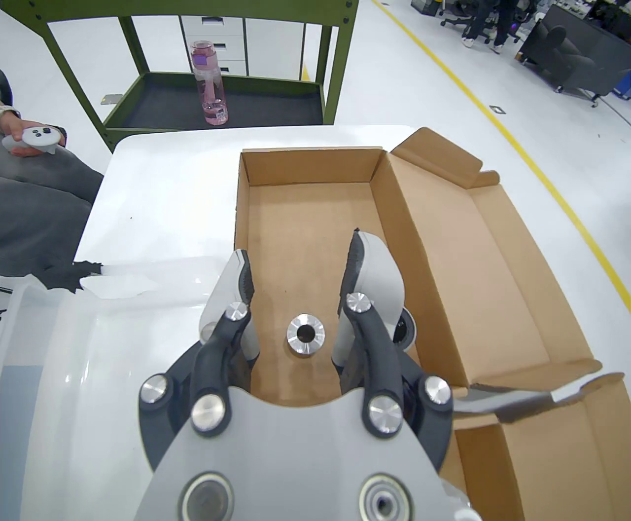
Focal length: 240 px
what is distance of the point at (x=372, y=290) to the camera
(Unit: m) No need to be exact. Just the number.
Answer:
0.10
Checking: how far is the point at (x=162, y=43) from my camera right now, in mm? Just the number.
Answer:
1969
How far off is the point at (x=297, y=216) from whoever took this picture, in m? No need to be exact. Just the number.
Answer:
0.36
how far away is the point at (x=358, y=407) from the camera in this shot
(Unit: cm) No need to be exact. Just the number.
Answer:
6
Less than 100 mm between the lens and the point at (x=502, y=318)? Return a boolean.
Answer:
false
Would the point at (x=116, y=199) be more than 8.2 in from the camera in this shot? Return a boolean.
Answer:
true
